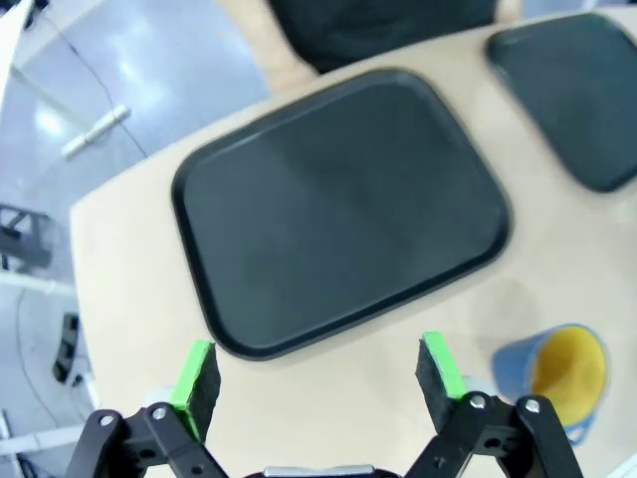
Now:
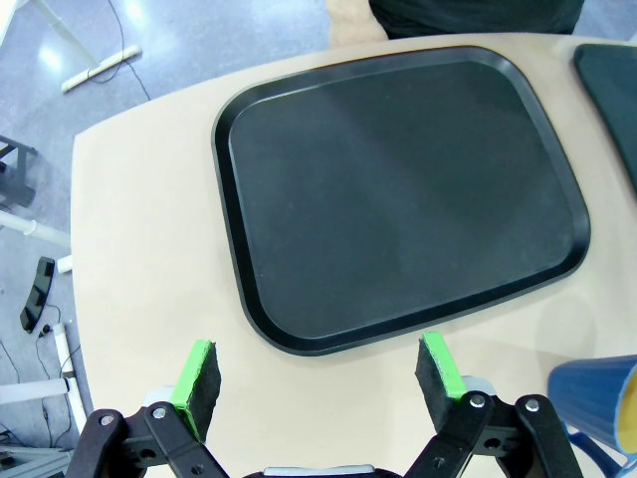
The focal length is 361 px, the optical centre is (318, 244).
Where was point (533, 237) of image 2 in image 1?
[454, 232]
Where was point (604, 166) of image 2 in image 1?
[530, 149]
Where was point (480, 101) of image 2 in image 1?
[392, 118]
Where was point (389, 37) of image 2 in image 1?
[319, 73]
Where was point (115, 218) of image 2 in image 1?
[110, 271]
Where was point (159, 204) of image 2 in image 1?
[141, 255]
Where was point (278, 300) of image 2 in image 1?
[236, 318]
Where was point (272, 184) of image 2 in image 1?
[222, 226]
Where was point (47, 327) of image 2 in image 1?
[78, 376]
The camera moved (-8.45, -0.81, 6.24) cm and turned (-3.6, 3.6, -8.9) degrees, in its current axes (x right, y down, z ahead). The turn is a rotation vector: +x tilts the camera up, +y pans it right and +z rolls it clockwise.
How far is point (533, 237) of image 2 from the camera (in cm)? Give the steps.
Match in image 1: (454, 232)
Lens distortion: too large to triangulate
Depth by eye ≈ 30.0 cm
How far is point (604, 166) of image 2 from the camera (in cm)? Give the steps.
Match in image 1: (530, 149)
Lens distortion: too large to triangulate
Depth by eye ≈ 31.6 cm
